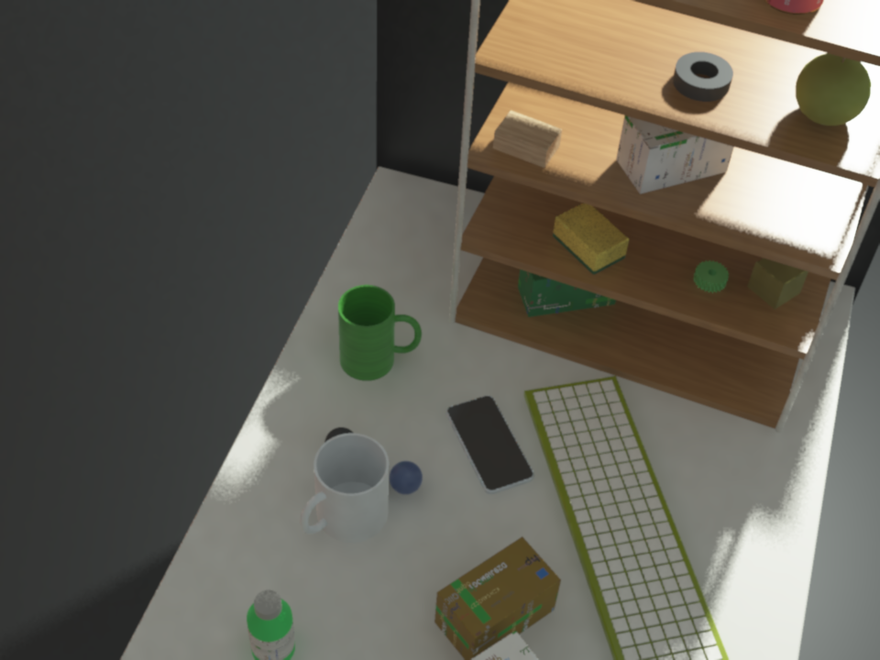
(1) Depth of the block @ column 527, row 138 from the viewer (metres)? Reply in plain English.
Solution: I'd estimate 1.57 metres.
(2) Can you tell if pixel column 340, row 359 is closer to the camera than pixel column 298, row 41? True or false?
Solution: true
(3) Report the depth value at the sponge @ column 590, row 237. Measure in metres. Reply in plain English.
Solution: 1.67 metres.
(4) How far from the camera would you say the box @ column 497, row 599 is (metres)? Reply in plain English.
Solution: The box @ column 497, row 599 sits about 1.46 metres away.
